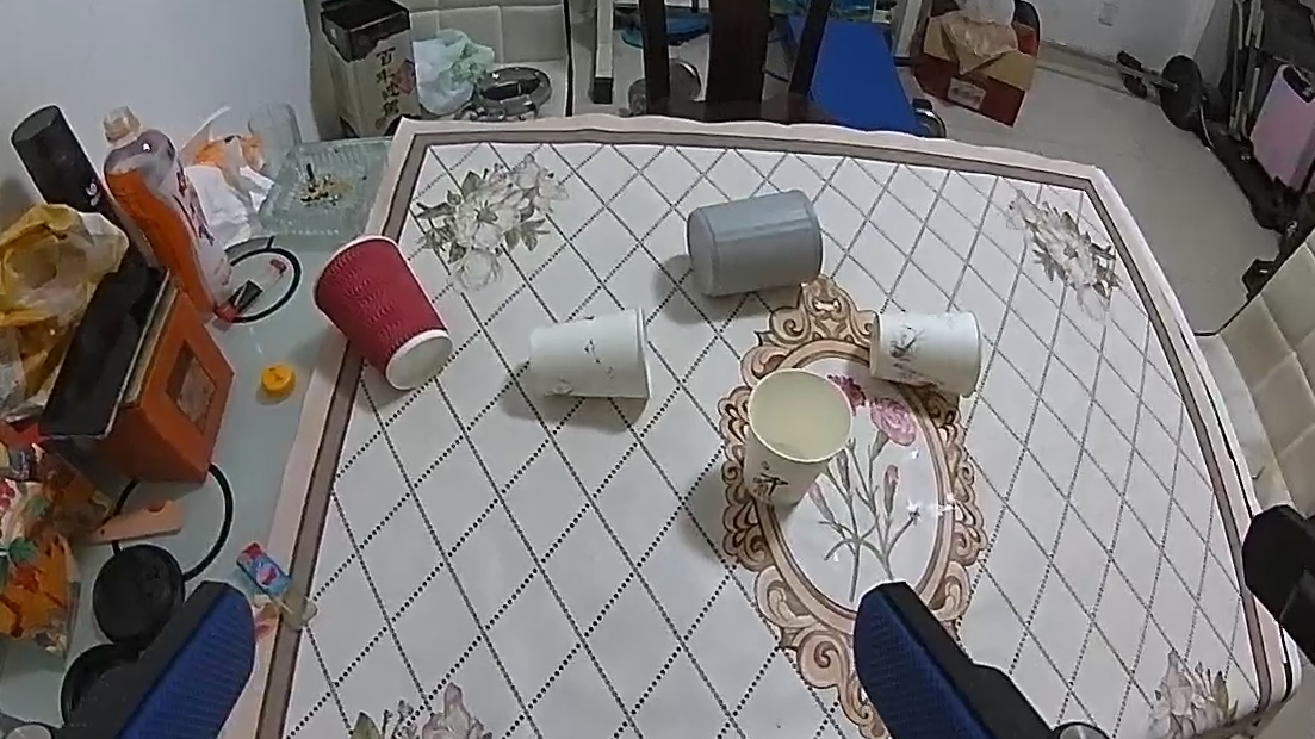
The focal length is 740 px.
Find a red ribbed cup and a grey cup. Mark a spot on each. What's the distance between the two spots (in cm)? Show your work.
Red ribbed cup: pixel (382, 311), depth ≈ 56.6 cm
Grey cup: pixel (752, 241), depth ≈ 58.3 cm
Gap in the image plane ≈ 30.5 cm
Depth gap = 58.3 − 56.6 = 1.7 cm
Distance = √(gap in the image plane² + depth gap²) = √(30.5² + 1.7²) = 30.5 cm
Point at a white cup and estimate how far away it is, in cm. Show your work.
Pixel: (588, 354)
Edges: (531, 354), (646, 354)
Size in pixels = 646 − 531 = 115 px
Actual size ≈ 8.7 cm
Distance = focal length × actual size ÷ size in pixels = 740 × 8.7 ÷ 115 = 56.0 cm
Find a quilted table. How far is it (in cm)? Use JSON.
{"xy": [544, 615], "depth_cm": 48.5}
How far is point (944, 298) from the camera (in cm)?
62.7
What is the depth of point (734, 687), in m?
0.446
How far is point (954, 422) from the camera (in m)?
0.550
